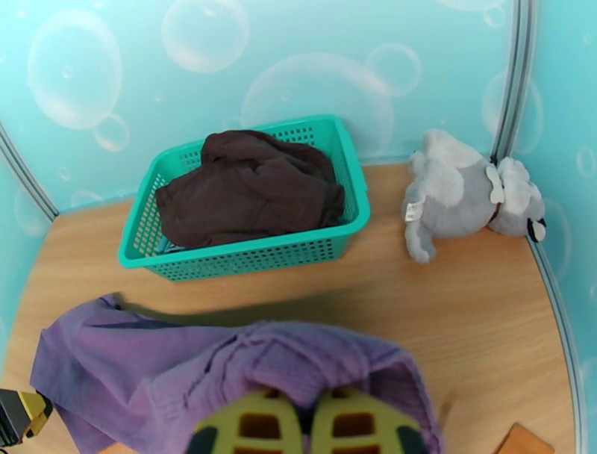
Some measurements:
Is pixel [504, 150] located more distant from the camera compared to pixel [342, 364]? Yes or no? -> yes
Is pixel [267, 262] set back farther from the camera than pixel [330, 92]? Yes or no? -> no
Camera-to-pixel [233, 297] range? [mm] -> 437 mm
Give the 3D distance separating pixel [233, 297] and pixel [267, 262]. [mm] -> 75 mm
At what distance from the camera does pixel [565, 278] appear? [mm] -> 377 mm
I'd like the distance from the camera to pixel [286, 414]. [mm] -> 67 mm
